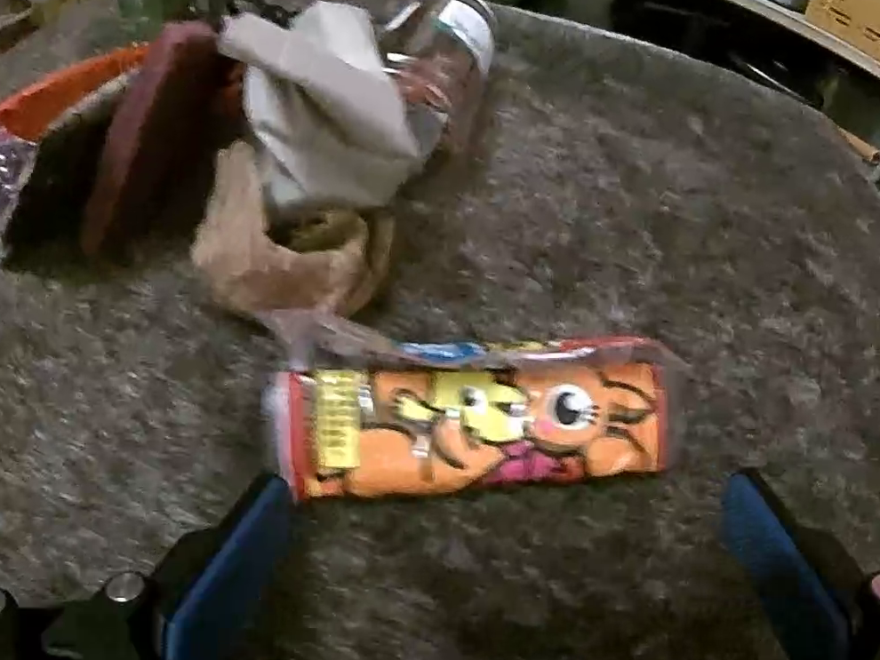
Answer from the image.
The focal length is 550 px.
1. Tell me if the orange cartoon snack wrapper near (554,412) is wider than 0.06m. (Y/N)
N
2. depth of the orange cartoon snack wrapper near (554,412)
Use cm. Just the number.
13.1
